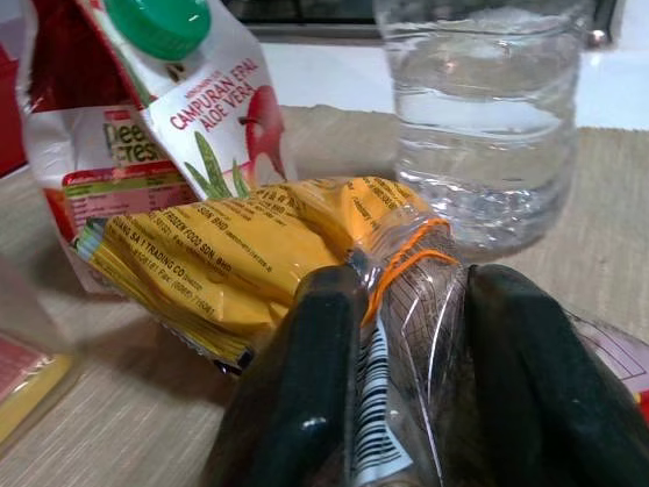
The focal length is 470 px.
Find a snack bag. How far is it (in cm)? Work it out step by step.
Pixel: (145, 94)
Edges: (21, 106), (257, 44)
Span in pixels = √((257 − 21)² + (106 − 44)²) = 244 px
Physical span ≈ 7.2 cm
Distance from the camera = focal length × physical span ÷ span in pixels = 470 × 7.2 ÷ 244 = 13.9 cm
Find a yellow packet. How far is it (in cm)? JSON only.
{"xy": [215, 266], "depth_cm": 11.4}
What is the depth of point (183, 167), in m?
0.133
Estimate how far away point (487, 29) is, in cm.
12.0
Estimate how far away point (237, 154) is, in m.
0.152
